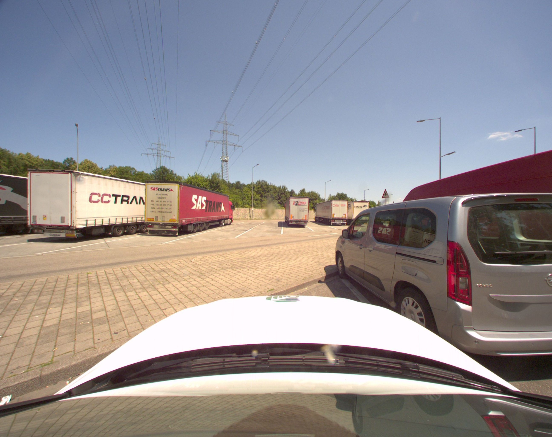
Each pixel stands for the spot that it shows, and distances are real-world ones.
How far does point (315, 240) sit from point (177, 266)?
7.71 metres

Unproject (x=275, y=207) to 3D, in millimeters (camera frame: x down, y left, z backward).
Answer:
(-2594, 1144, -57634)

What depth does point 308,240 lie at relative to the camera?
12912 mm

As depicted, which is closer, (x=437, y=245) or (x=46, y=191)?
(x=437, y=245)

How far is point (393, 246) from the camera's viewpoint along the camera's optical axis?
9.51 ft

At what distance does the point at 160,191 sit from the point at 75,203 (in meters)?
4.59

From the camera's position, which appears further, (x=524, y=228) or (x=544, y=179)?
(x=544, y=179)

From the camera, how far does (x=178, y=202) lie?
1495cm

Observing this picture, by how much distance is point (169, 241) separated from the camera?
13045mm

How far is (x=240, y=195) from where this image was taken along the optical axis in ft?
174

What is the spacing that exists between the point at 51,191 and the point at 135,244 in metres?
5.18

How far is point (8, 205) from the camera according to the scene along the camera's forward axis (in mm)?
13483

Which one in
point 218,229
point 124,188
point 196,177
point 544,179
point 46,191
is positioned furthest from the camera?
point 196,177

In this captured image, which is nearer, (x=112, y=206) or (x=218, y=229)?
(x=112, y=206)

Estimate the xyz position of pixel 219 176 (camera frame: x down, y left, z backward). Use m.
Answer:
(-9.18, 13.97, -47.73)

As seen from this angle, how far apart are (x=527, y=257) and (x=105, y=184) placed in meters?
18.0

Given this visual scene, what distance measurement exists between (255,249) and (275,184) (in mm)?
51981

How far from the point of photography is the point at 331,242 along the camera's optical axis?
36.1 ft

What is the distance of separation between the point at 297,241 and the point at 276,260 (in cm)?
577

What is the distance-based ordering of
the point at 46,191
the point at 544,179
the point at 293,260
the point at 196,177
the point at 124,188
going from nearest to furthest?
the point at 544,179, the point at 293,260, the point at 46,191, the point at 124,188, the point at 196,177

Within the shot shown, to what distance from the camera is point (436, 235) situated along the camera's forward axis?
2.21 m

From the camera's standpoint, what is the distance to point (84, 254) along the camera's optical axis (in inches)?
343

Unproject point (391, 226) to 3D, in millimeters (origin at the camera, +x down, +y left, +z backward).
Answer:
(139, -1671, -3099)
